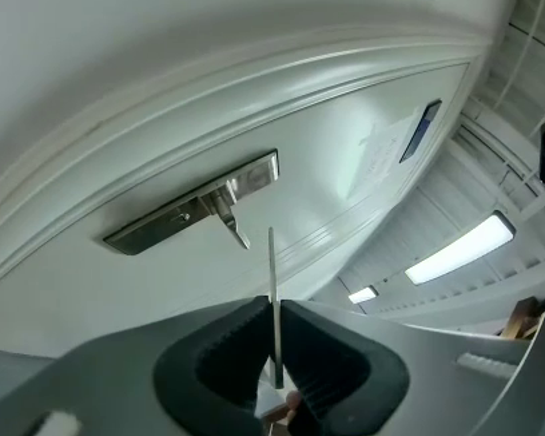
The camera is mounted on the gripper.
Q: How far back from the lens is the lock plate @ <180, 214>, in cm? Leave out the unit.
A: 32.4
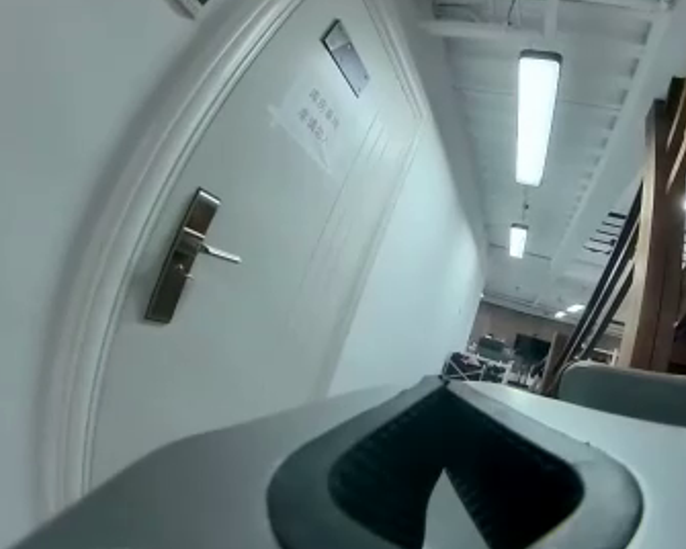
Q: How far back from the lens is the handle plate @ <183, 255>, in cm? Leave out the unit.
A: 74.3
